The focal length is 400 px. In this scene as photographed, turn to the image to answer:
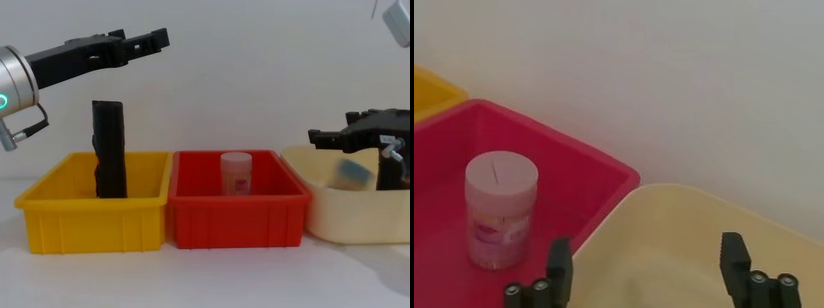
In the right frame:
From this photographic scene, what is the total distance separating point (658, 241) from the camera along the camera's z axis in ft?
1.14

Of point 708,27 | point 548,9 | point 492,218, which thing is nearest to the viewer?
point 492,218

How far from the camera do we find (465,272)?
298mm

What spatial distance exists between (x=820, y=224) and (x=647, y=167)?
6.73 inches

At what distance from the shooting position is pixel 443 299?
11.00 inches

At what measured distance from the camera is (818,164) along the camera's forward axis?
0.34m

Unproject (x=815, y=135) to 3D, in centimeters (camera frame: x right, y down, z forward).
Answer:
(16.4, -1.5, 33.0)

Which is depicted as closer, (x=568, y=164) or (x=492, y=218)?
(x=492, y=218)

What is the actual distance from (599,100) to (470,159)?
0.14 m

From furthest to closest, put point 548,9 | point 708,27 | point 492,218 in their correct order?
point 548,9
point 708,27
point 492,218

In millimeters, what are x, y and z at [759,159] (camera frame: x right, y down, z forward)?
(127, 5, 359)

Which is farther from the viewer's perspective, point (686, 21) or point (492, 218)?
point (686, 21)

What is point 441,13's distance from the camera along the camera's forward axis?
1.421ft

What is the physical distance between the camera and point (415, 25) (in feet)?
1.49

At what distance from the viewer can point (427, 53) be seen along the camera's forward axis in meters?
0.46

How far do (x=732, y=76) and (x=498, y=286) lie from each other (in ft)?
0.82

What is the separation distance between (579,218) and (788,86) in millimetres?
212

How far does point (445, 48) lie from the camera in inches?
17.72

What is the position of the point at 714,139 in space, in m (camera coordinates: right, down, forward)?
(0.088, -0.013, 0.370)

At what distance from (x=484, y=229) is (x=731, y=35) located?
9.46 inches

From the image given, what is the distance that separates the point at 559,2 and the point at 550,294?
0.30m

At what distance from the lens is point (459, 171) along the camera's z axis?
382mm
